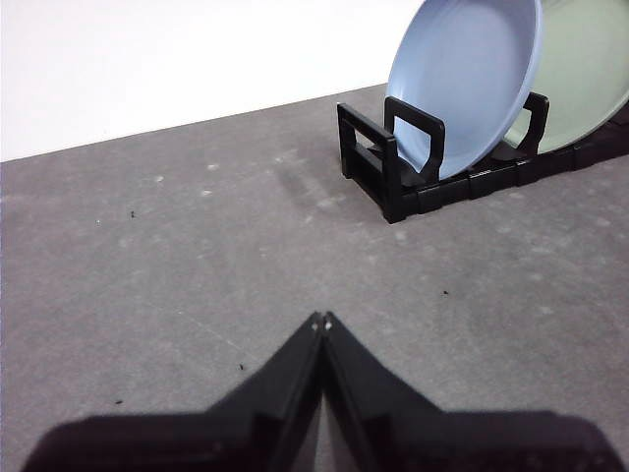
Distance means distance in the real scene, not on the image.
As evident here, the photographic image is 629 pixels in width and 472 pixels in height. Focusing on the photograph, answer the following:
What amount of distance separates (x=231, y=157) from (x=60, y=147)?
288 mm

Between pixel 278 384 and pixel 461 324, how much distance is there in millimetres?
218

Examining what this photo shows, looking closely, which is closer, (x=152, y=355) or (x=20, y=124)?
(x=152, y=355)

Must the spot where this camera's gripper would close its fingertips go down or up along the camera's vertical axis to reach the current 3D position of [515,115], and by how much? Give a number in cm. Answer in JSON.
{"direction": "up", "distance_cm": 11.8}

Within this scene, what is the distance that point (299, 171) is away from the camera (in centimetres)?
50.9

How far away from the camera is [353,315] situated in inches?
11.86

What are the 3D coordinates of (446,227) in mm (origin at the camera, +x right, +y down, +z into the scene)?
(105, -8, 378)

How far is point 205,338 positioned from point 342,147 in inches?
10.17

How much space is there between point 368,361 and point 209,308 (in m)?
0.244

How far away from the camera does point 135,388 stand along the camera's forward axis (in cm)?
26.9

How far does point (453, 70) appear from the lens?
16.70 inches

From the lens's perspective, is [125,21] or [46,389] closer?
[46,389]

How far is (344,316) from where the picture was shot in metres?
0.301

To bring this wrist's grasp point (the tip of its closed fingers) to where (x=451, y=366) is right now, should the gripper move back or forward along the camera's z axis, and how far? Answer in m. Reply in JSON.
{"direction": "forward", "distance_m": 0.124}

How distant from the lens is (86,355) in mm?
297

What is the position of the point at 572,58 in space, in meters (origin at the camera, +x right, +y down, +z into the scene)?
(0.236, -0.168, 0.422)

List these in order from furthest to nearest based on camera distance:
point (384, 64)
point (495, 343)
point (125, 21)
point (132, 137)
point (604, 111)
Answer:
point (384, 64) > point (132, 137) > point (125, 21) > point (604, 111) > point (495, 343)

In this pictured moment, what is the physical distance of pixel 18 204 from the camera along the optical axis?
51.1 cm

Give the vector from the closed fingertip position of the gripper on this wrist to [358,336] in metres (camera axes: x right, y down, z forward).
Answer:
(0.023, 0.037, 0.151)

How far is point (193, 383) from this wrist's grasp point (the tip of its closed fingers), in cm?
16.7

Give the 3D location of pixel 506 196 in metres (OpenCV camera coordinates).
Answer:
(0.170, -0.037, 0.412)

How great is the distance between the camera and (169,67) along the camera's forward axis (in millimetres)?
655

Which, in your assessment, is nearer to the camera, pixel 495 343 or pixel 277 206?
pixel 495 343

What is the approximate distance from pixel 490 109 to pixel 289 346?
33.5 centimetres

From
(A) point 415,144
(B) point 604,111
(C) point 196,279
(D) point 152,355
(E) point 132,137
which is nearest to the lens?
(D) point 152,355

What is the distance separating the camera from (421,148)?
17.27 inches

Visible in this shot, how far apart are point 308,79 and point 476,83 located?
0.391 m
